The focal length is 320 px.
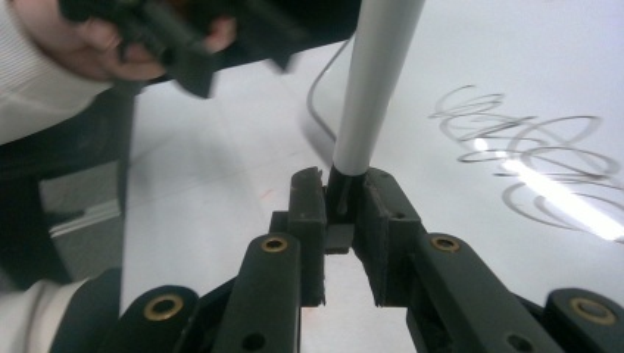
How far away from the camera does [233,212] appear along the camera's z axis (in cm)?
26.7

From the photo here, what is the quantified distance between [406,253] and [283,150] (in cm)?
25.7

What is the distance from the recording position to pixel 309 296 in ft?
0.252

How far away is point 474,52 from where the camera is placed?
0.700ft

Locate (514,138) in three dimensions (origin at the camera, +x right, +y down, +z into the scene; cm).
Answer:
(11.2, -2.1, 17.6)

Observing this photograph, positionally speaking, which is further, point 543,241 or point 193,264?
point 193,264

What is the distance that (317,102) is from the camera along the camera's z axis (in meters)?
0.314

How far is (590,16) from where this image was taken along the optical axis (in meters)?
0.172

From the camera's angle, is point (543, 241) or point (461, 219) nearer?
point (543, 241)

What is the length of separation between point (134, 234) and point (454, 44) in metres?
0.285

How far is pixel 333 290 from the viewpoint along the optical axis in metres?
0.206

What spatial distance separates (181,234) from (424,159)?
192 mm

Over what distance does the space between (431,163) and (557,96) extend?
73 millimetres

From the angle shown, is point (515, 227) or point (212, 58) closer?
point (212, 58)

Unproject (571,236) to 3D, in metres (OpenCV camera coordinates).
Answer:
(0.118, 0.027, 0.144)

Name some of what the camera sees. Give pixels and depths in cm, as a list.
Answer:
- smooth grey marker (373,81): 6.5 cm
- scribble (530,147): 16.9 cm

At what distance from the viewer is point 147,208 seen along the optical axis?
0.920ft

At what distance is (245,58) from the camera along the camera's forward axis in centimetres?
50.8
